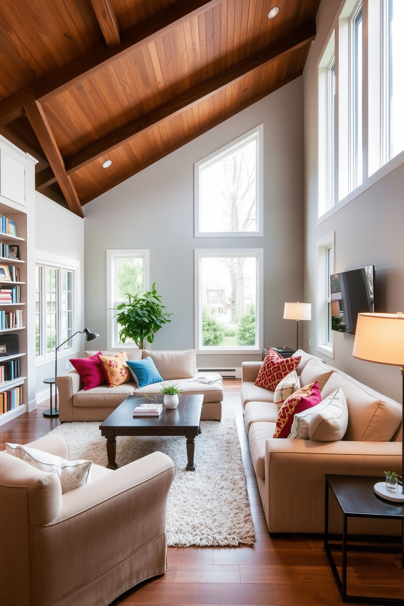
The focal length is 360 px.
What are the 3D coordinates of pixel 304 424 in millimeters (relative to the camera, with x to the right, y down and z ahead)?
(600, 709, 2102)

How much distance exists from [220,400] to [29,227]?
10.2ft

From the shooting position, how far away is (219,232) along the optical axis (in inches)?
249

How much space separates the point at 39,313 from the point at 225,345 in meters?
3.10

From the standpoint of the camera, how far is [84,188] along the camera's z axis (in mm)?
6012

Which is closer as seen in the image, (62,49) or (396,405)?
(396,405)

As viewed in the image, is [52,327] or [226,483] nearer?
[226,483]

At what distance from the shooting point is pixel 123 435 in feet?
10.2

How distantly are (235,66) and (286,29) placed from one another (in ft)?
2.78

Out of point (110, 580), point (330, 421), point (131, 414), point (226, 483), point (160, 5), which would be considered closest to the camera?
point (110, 580)

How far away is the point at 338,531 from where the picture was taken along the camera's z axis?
2010mm

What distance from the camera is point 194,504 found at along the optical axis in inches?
94.0

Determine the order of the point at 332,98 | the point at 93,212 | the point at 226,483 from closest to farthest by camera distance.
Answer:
the point at 226,483, the point at 332,98, the point at 93,212

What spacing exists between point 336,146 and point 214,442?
137 inches

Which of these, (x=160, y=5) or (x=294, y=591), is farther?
(x=160, y=5)

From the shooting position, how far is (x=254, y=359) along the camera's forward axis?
6352 mm

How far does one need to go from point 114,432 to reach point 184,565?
46.6 inches

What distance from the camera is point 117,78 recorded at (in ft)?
14.0

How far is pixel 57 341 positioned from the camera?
219 inches

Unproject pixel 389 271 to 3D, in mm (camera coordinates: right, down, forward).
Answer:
(1469, -244, 2820)

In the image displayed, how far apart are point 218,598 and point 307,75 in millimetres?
6689

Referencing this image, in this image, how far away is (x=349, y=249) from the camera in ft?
12.4

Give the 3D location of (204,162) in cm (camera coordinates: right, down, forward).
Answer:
(4, -247, 633)
